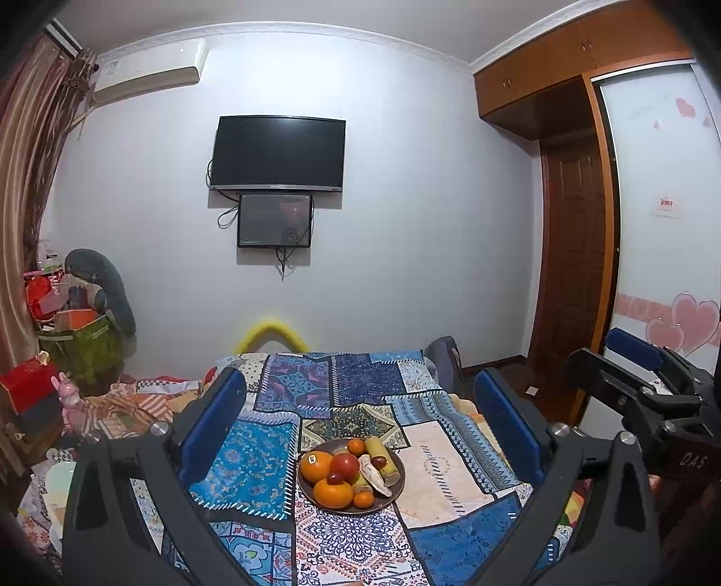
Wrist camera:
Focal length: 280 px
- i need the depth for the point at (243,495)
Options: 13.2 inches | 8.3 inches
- 13.2 inches
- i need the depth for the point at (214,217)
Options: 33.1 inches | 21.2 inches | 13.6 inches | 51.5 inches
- 51.5 inches
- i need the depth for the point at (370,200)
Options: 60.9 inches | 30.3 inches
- 60.9 inches
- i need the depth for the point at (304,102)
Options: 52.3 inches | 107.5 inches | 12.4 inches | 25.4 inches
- 52.3 inches
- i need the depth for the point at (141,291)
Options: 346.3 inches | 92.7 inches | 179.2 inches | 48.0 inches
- 48.0 inches
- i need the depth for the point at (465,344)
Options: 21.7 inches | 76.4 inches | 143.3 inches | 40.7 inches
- 76.4 inches
